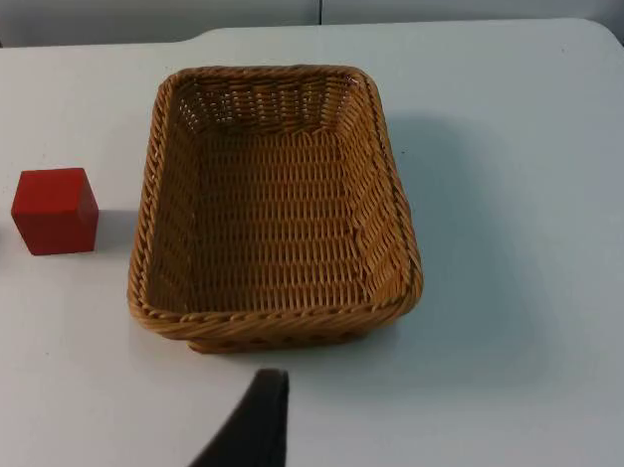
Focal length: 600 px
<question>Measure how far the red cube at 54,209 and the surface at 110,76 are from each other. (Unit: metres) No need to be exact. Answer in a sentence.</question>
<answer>The distance is about 0.26 meters.</answer>
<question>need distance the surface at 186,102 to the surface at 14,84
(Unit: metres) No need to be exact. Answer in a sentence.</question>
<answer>It comes to 0.22 meters.</answer>
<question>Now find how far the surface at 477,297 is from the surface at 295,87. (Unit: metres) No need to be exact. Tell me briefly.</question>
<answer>Around 0.26 meters.</answer>
